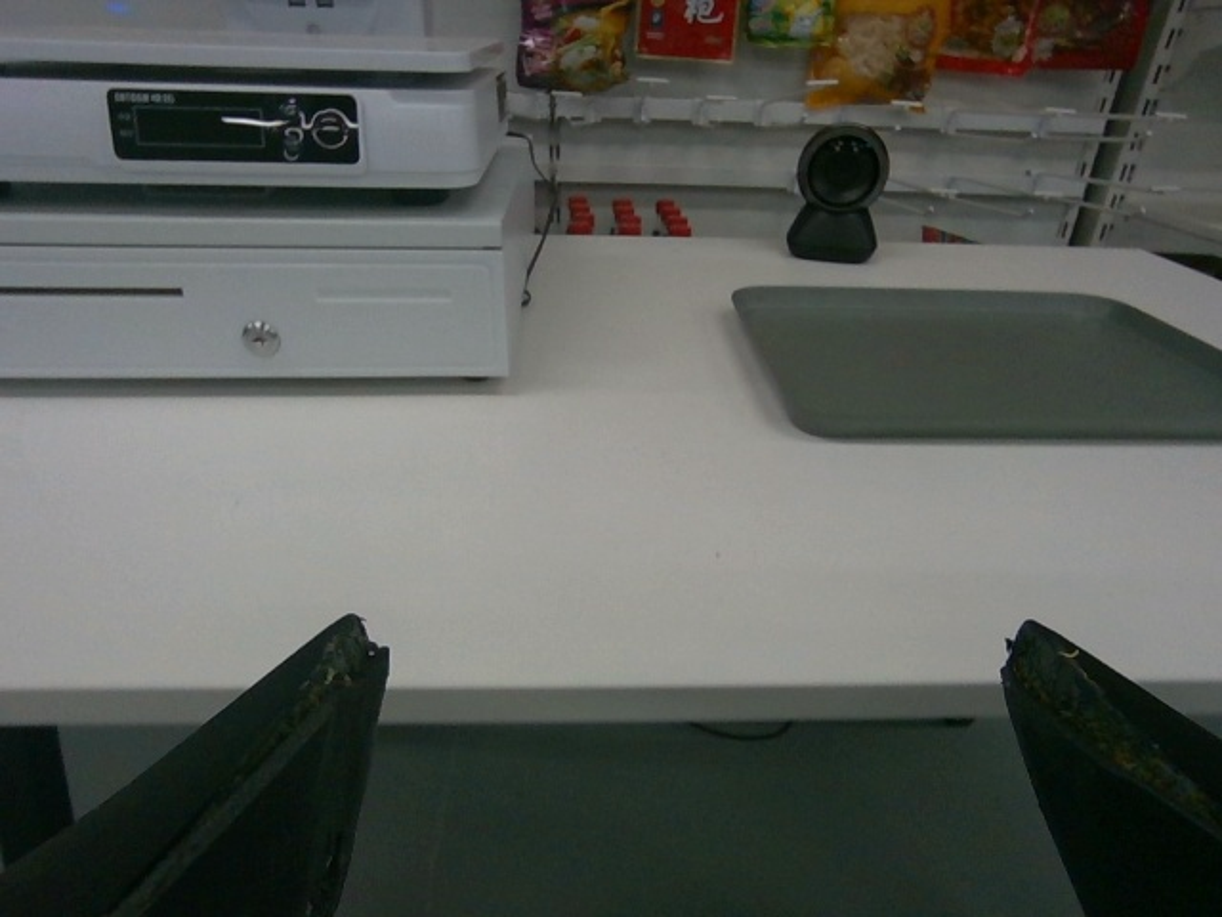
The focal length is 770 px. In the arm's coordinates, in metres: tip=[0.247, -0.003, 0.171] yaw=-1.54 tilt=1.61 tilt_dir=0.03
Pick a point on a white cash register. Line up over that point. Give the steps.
White cash register: pixel (258, 209)
Spot straight below the gripper: below the image
Offset right in the image ≈ -0.215 m
Offset up in the image ≈ 0.385 m
Image right, in the arm's axes = (cos(yaw), sin(yaw)) = (cos(-1.54), sin(-1.54)) = (0.031, -1.000)
Image up, in the arm's axes = (-sin(yaw), cos(yaw)) = (1.000, 0.031)
Move = offset right · image right + offset up · image up = -0.215 · (0.031, -1.000) + 0.385 · (1.000, 0.031) = (0.378, 0.227) m
Target = tip + move = (0.247, -0.003) + (0.378, 0.227) = (0.625, 0.224) m
Distance to move = √(0.378² + 0.227²) = 0.441 m
Lined up to begin with (within 0.02 m)? 0.441 ≥ 0.02, so no
